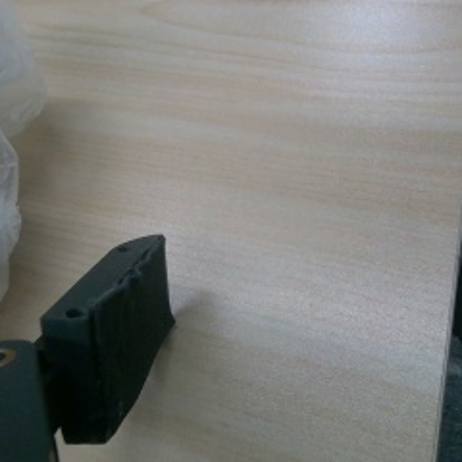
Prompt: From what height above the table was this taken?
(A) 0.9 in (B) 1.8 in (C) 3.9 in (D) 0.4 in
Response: C

